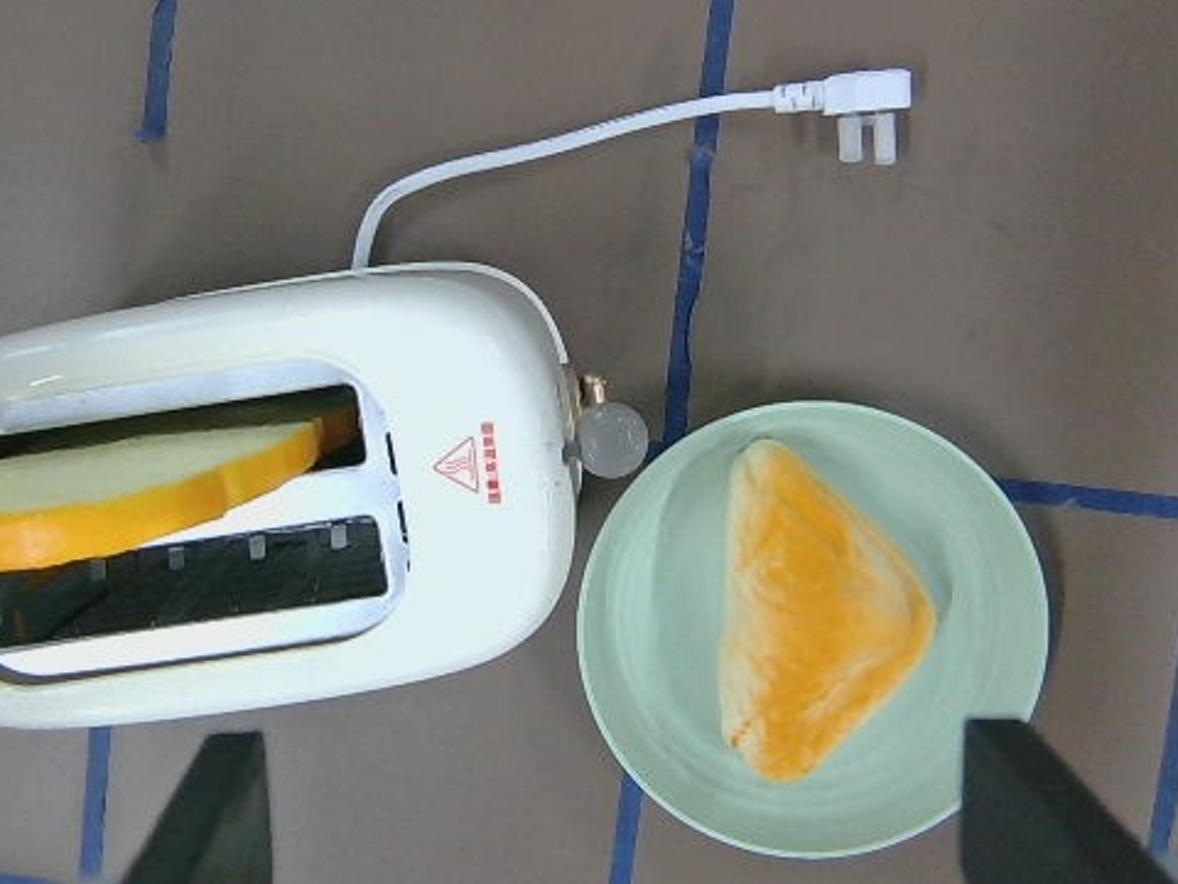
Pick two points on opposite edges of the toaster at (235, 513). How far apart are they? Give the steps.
True span: about 13.1 cm
Opposite edges: (199, 295), (267, 706)
Span in the image = sqrt((267 - 199)^2 + (706 - 295)^2) = 417 px
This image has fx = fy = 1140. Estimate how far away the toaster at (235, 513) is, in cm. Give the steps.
Distance from the camera = focal length * true span / span in the image = 1140 * 13.1 / 417 = 35.8 cm
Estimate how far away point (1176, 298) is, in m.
0.487
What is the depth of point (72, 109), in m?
0.504
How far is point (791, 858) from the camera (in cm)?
51.2
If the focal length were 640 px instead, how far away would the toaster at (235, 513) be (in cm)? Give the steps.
Distance from the camera = focal length * true span / span in the image = 640 * 13.1 / 417 = 20.1 cm
